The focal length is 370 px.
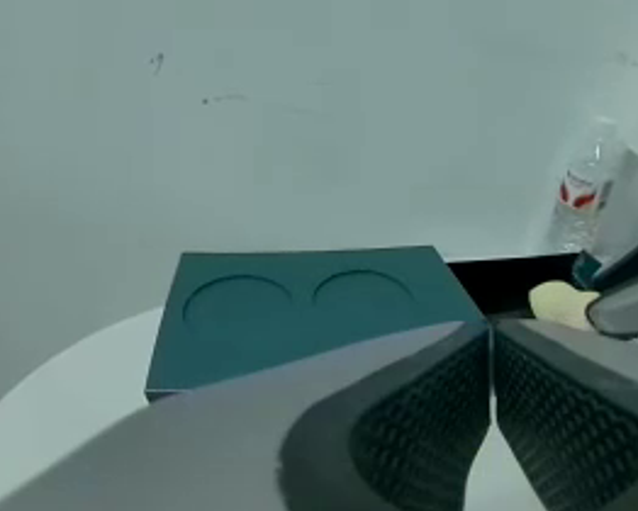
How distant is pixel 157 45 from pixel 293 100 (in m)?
0.162

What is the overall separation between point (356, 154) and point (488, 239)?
0.221 metres

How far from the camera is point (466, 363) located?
9.9 cm

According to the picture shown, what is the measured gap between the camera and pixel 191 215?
1.565 ft

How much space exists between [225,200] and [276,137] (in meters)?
0.100

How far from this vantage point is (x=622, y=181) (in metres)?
0.412

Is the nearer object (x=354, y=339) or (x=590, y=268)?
(x=354, y=339)

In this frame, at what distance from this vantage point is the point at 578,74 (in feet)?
1.114

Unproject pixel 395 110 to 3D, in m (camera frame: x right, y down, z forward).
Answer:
(0.079, -0.161, 0.391)

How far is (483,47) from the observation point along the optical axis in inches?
13.37

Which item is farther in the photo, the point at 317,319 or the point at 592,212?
the point at 592,212

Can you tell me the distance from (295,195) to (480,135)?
0.236 metres

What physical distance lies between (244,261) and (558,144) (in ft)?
1.316

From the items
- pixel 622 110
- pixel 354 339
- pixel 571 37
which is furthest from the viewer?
pixel 622 110

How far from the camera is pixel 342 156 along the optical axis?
16.75 inches

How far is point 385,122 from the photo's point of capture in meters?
0.399

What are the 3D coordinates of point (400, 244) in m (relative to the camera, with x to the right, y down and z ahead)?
(0.104, -0.012, 0.485)

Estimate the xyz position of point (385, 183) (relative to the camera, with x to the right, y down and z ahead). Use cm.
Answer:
(7.7, -8.5, 44.0)

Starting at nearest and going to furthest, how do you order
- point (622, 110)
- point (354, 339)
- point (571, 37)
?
point (354, 339), point (571, 37), point (622, 110)

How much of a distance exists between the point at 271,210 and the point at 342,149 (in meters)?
0.114

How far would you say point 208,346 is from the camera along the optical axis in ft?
0.906

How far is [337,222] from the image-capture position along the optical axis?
471mm

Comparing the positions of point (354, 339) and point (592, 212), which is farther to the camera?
point (592, 212)
